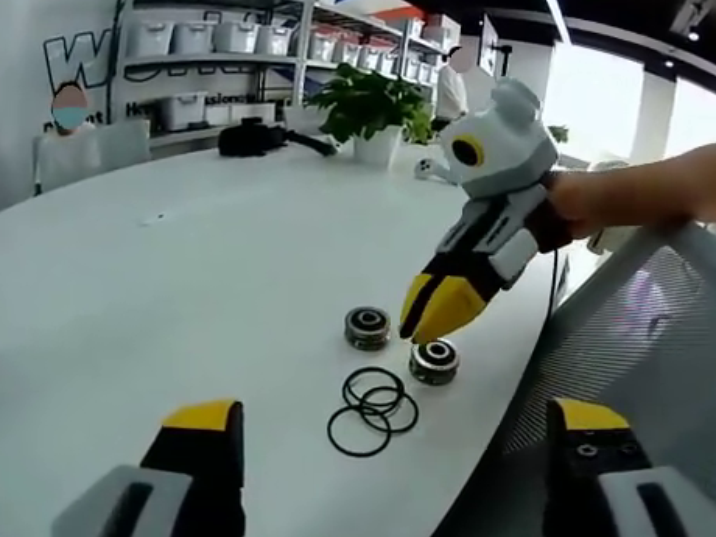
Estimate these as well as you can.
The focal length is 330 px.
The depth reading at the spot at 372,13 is 129.2 inches.
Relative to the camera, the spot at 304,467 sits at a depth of 7.2 inches.
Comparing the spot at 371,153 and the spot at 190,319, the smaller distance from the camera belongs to the spot at 190,319.
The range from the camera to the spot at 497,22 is 164.3 inches.
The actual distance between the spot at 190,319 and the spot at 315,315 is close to 5.1 inches.
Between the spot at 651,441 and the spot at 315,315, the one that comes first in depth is the spot at 651,441.
